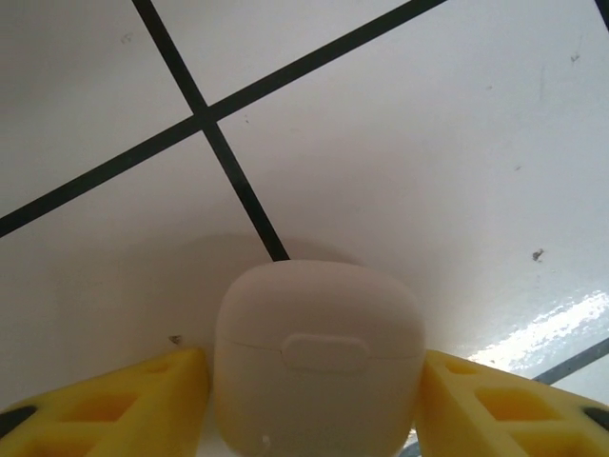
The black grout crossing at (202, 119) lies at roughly 0.090m from the camera.
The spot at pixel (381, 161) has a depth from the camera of 0.092m.
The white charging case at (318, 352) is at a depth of 0.073m.
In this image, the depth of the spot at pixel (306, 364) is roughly 0.073m.
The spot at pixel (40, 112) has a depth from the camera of 0.088m.
